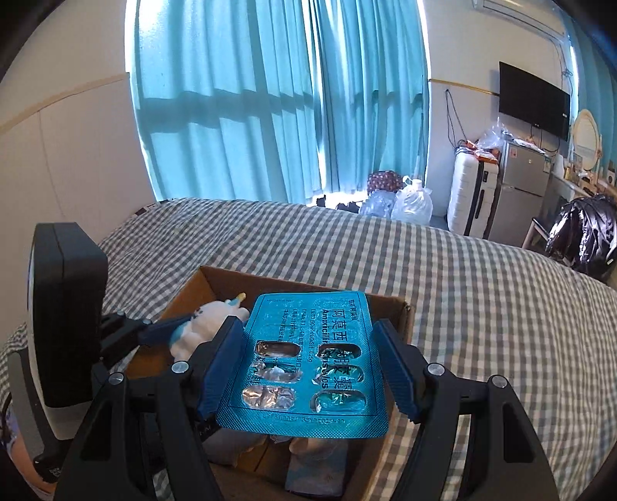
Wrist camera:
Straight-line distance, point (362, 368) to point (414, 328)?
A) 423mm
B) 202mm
B) 202mm

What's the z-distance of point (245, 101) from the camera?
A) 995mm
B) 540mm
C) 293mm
A) 995mm

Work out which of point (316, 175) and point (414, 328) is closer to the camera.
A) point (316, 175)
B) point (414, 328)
B) point (414, 328)

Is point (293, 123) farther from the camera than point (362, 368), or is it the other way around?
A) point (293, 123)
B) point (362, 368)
A) point (293, 123)

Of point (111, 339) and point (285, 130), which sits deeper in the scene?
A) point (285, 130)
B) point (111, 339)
A) point (285, 130)

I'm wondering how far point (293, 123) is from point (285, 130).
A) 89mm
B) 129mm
B) 129mm

